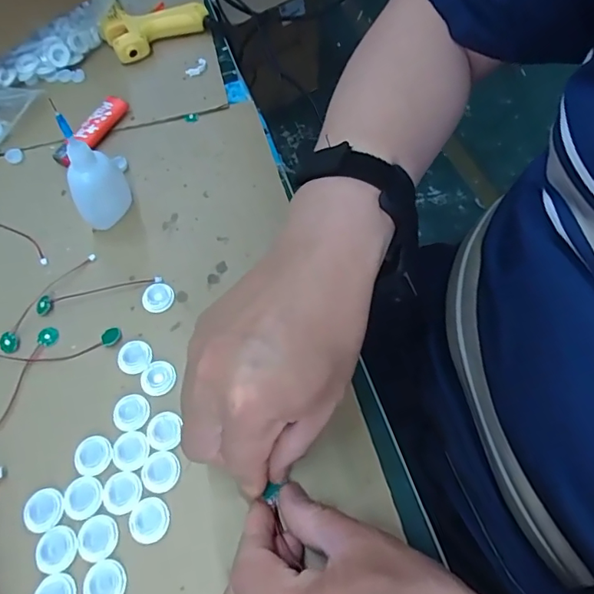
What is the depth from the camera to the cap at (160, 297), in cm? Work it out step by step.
Opposite edges: (141, 297), (175, 297)
Real span across the line of sight ~ 2.4 cm
Apparent span = 175 - 141 = 34 px
Focal length ~ 500 px
Distance = focal length * real span / apparent span = 500 * 2.4 / 34 = 35.3 cm
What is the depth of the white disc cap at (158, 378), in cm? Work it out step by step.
Opposite edges: (140, 378), (176, 378)
Real span across the line of sight ~ 2.4 cm
Apparent span = 176 - 140 = 36 px
Distance = focal length * real span / apparent span = 500 * 2.4 / 36 = 33.3 cm
